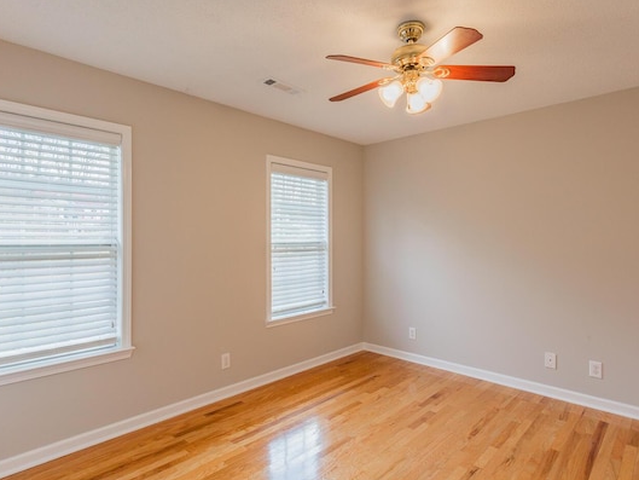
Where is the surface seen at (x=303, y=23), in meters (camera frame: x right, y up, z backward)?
(-0.08, 1.15, -2.06)

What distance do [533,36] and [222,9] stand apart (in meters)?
1.70

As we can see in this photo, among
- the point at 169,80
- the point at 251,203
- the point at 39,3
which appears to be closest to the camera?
the point at 39,3

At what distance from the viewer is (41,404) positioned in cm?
235

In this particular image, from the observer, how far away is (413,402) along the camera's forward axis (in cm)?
313

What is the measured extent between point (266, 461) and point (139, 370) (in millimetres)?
1142

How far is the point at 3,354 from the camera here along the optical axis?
7.35ft

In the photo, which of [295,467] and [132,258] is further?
[132,258]

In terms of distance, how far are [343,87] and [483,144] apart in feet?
5.22

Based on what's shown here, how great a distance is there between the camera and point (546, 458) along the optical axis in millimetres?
2291

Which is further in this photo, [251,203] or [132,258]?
[251,203]

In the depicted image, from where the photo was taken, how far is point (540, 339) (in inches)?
129

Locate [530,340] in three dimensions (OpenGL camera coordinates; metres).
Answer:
(1.89, -0.90, -3.33)

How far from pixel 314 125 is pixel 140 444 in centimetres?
304

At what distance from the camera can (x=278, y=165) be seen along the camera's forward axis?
3730 millimetres

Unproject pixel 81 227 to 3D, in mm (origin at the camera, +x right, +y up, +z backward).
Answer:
(-1546, 77, -2532)

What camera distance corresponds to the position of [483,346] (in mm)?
3627

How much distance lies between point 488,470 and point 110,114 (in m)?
3.31

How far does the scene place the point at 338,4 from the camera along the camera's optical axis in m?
1.89

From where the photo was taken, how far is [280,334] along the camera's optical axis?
3.73m

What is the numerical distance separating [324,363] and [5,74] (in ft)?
11.4

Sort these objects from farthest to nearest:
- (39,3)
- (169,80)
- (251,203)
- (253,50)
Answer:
(251,203), (169,80), (253,50), (39,3)
